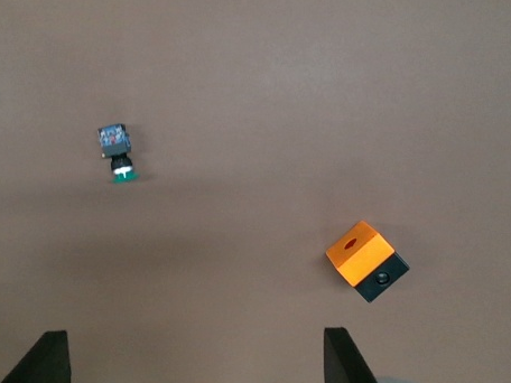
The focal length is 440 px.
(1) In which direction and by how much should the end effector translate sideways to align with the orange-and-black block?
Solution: Around 192mm right.
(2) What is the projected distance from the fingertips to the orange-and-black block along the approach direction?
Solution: 385mm or so.
